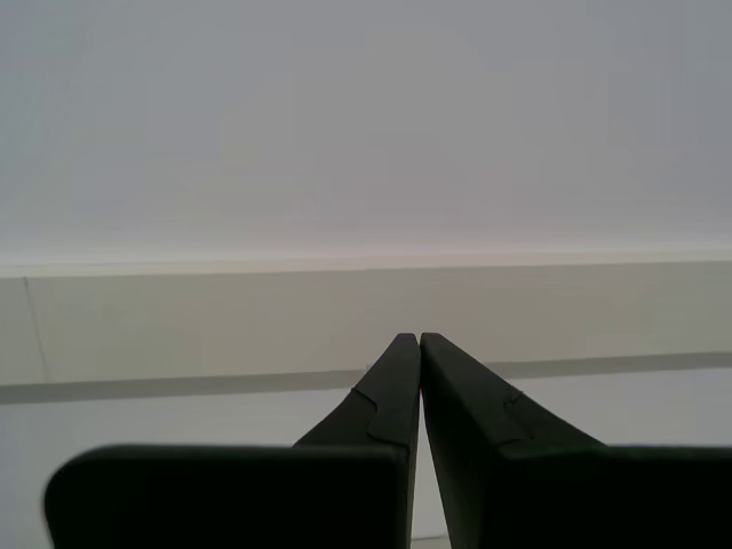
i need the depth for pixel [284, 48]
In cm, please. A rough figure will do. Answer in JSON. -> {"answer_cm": 42}
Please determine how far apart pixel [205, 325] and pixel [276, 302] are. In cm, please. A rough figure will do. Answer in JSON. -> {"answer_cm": 8}
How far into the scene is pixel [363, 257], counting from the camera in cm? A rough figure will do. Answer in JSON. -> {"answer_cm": 47}
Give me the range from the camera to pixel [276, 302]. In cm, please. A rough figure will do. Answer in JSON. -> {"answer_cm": 46}
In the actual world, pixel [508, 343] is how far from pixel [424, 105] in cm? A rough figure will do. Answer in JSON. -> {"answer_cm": 26}
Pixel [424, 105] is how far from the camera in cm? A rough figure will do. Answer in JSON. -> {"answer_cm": 43}
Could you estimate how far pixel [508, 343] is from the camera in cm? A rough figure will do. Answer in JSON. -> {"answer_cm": 48}
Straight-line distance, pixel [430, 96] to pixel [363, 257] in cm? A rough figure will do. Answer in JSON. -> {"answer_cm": 17}
